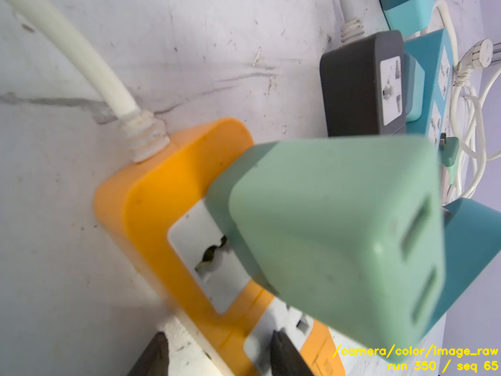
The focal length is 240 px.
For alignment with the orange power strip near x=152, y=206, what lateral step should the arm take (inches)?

0.7 in left, more or less.

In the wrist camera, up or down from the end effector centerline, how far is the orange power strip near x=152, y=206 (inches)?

The orange power strip near x=152, y=206 is 2.4 in up.

